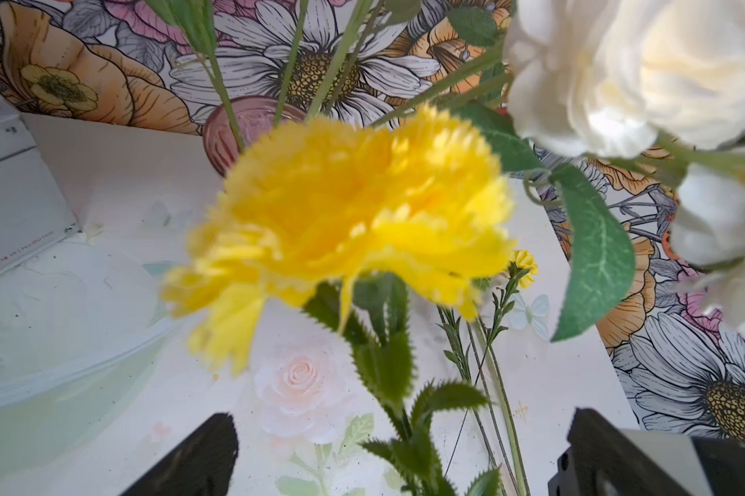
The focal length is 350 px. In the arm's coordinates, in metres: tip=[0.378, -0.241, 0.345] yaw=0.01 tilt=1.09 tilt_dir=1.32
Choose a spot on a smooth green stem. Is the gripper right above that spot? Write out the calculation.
Smooth green stem: pixel (305, 1)
Where the gripper would land: (263, 461)
Gap right in the picture ≈ -0.060 m, ignoring height (the point only appears right of the landing spot because of the viewpoint)
Gap up in the picture ≈ 0.387 m
Picture right, in the arm's axes = (cos(yaw), sin(yaw)) = (cos(0.01), sin(0.01)) = (1.000, 0.010)
Picture up, in the arm's axes = (-sin(yaw), cos(yaw)) = (-0.010, 1.000)
Move = gap right · picture right + gap up · picture up = -0.060 · (1.000, 0.010) + 0.387 · (-0.010, 1.000) = (-0.064, 0.386) m
Goal = tip + move = (0.378, -0.241) + (-0.064, 0.386) = (0.314, 0.145) m
Distance to move = √((-0.064)² + 0.386²) = 0.391 m
Lined up (within 0.02 m)? 0.391 ≥ 0.02, so no
